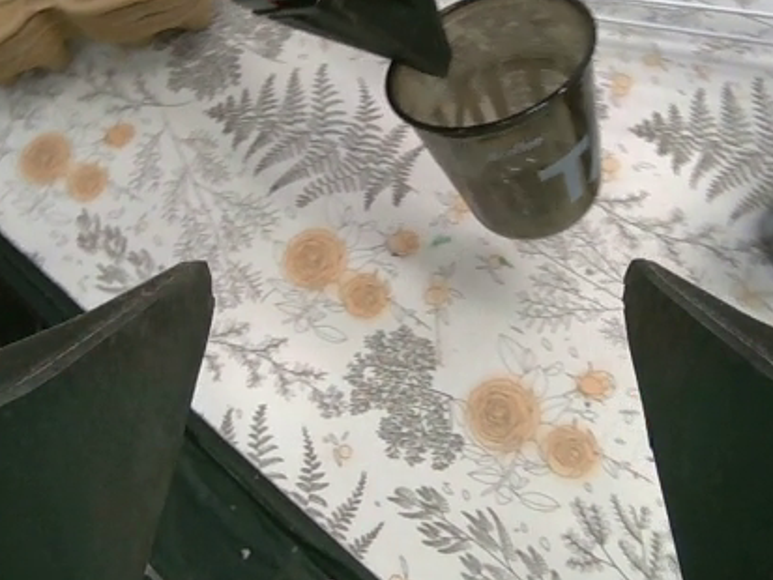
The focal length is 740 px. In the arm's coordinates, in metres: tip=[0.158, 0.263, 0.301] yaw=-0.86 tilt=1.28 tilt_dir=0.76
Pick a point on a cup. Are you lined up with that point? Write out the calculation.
Cup: pixel (510, 130)
Spot straight below the gripper: (497, 421)
Error right in the picture ≈ 0.018 m
Error up in the picture ≈ 0.086 m
Picture right, in the arm's axes = (cos(yaw), sin(yaw)) = (cos(-0.86), sin(-0.86)) = (0.652, -0.758)
Picture up, in the arm's axes = (-sin(yaw), cos(yaw)) = (0.758, 0.652)
Move = error right × picture right + error up × picture up = 0.018 × (0.652, -0.758) + 0.086 × (0.758, 0.652) = (0.077, 0.042) m
Target = tip + move = (0.158, 0.263) + (0.077, 0.042) = (0.235, 0.305) m
Distance to move = √(0.077² + 0.042²) = 0.088 m
Lined up (within 0.02 m)? 0.088 ≥ 0.02, so no
